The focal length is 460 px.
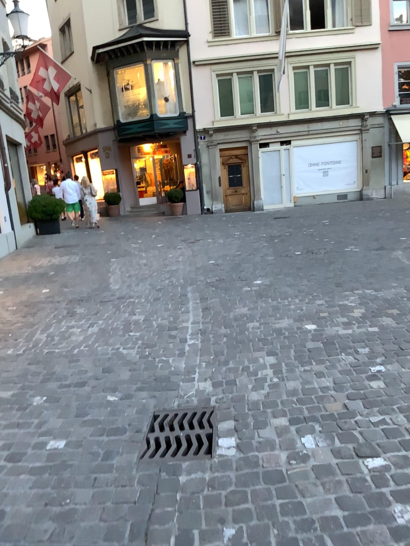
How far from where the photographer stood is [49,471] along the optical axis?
7.12 ft

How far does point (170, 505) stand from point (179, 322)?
2.47 m

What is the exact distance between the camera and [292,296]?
4.70 meters

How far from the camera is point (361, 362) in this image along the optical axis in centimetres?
302

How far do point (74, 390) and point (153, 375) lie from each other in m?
0.54

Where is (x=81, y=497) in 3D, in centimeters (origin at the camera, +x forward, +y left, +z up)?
(198, 53, -100)

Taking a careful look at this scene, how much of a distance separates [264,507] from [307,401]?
899 mm

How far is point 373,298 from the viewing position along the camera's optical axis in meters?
4.28

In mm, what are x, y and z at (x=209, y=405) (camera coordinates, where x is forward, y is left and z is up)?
(2752, -31, -835)

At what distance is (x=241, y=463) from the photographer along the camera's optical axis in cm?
213

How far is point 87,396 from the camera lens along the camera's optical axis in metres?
2.92

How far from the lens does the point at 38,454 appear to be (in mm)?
2312

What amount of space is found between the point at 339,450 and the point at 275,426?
37 centimetres

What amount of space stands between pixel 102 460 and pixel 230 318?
7.32 feet

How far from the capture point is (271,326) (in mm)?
3941

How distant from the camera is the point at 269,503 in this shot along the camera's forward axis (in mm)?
1837

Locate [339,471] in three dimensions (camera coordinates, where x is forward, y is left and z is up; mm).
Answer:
(1980, -588, -888)
